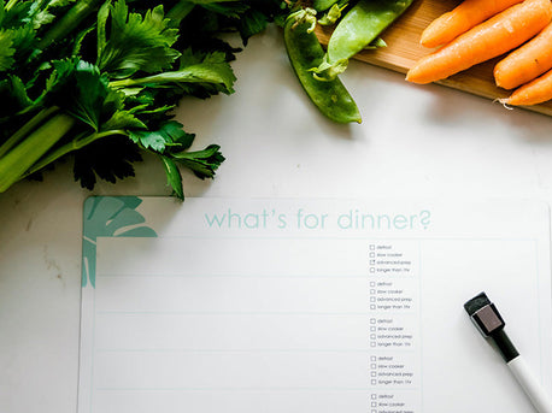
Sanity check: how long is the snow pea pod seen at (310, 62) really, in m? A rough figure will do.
About 0.08 m.
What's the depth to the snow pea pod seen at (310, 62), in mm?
The camera is 606 mm from the snow pea pod seen at (310, 62).
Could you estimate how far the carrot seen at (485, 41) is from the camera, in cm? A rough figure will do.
Around 59 cm.
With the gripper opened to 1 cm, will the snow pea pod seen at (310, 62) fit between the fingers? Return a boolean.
false
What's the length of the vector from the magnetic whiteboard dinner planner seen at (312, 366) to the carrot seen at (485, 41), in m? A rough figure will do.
Estimated: 0.24 m.
